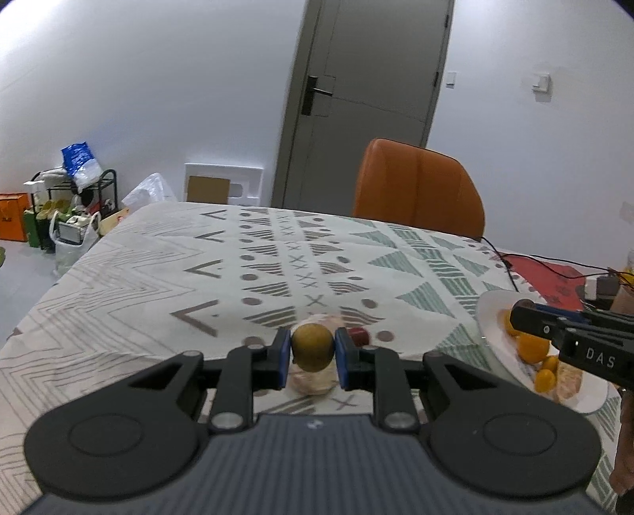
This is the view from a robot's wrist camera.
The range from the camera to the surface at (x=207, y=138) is 148.3 centimetres.
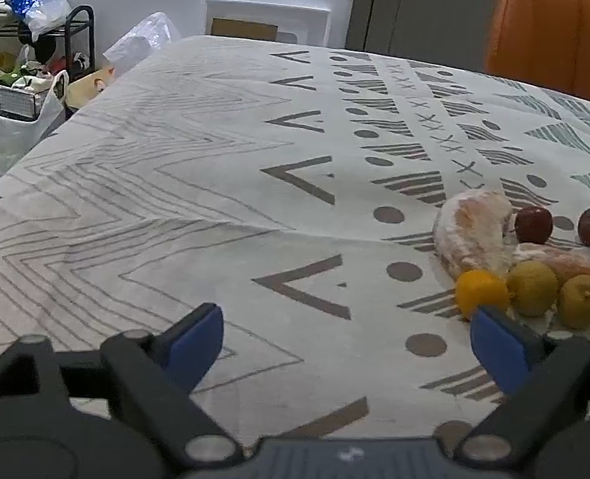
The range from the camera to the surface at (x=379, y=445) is 6.2 centimetres.
